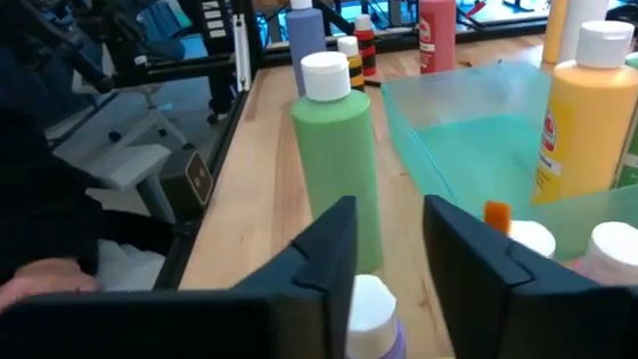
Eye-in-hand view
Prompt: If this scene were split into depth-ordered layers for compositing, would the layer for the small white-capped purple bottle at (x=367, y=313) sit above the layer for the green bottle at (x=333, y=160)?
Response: Yes.

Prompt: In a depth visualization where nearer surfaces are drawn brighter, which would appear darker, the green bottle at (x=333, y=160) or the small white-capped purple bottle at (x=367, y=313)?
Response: The green bottle.

